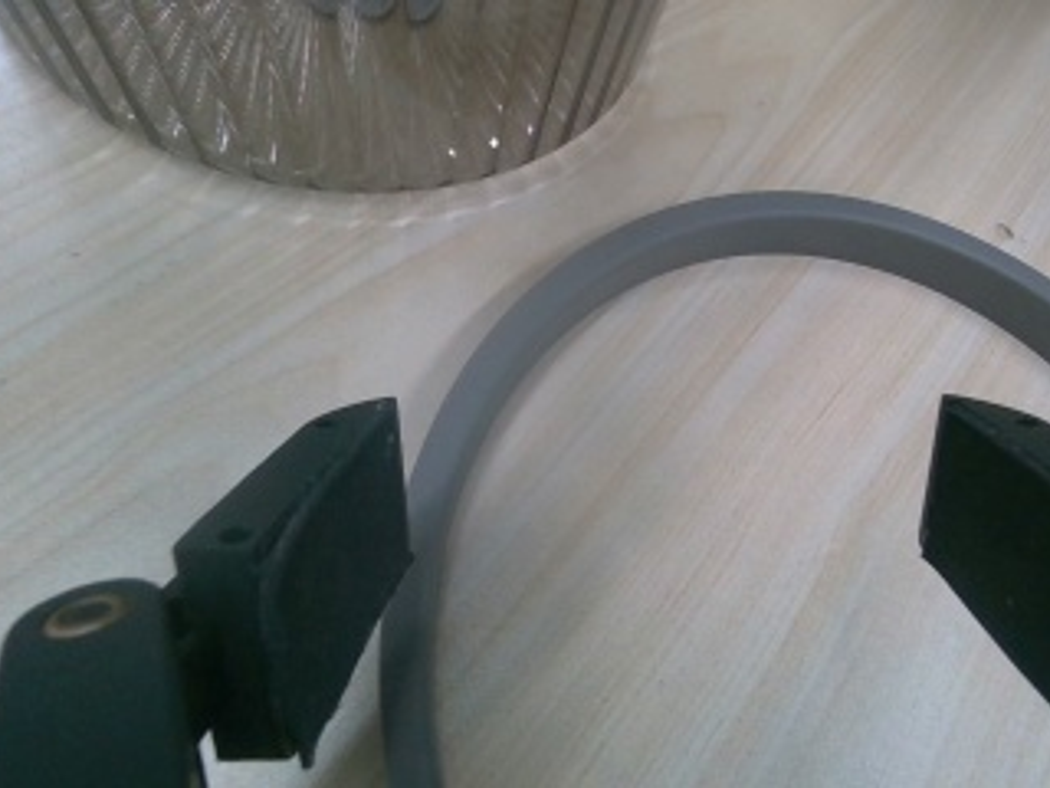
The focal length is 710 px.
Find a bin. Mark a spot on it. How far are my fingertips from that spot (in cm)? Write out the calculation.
Where the fingertips would meet: pixel (658, 441), depth ≈ 11.4 cm
Bin: pixel (346, 83), depth ≈ 13.5 cm
Ahead = object depth − fingertip depth = 13.5 − 11.4 = 2.1 cm
Right of the fingertips ≈ -5.7 cm
Down from the fingertips ≈ -6.6 cm
Distance = √(ahead² + right² + down²) = √(2.1² + (-5.7)² + (-6.6)²) = 9.0 cm
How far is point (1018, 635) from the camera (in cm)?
8.1
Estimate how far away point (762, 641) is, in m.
0.144
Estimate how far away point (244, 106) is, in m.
0.138
